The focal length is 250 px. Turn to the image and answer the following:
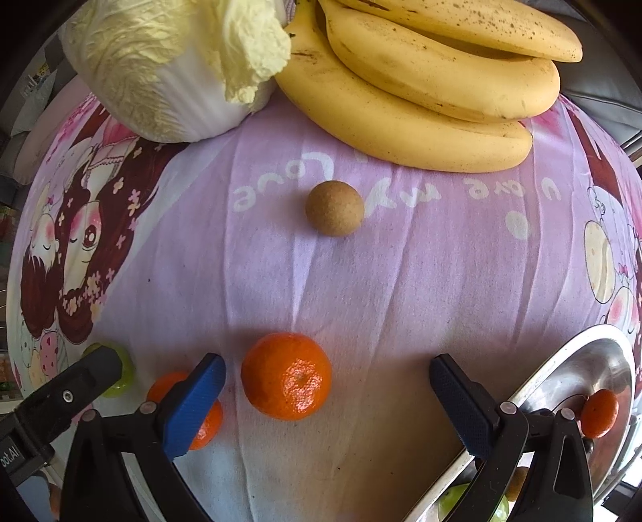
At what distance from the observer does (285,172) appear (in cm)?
11.5

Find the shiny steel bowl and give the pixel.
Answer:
(562,361)

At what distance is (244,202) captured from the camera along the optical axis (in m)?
0.115

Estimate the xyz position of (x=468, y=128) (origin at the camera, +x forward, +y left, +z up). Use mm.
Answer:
(91, -73, 78)

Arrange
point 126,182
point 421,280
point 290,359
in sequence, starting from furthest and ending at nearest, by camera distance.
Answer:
point 126,182
point 421,280
point 290,359

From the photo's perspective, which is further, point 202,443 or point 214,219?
point 214,219

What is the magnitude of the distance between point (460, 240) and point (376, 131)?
0.216 feet

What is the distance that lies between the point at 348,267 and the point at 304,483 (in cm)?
11.5

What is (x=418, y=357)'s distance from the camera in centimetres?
10.2

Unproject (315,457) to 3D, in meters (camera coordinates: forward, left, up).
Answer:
(0.101, 0.005, -0.087)

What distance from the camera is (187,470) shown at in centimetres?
10.2

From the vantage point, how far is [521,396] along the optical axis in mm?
70

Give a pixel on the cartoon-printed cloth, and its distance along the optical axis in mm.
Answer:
(401, 281), 107 mm

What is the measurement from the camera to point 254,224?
113 millimetres

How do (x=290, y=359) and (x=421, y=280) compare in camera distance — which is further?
(x=421, y=280)

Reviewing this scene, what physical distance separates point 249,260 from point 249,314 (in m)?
0.025

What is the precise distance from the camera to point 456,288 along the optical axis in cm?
10.4

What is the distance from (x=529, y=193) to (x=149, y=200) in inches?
9.60

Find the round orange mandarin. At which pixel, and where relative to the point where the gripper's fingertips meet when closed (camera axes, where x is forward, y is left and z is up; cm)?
[286,376], offset (-4.7, 1.5, 0.3)

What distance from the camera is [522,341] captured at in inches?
3.78
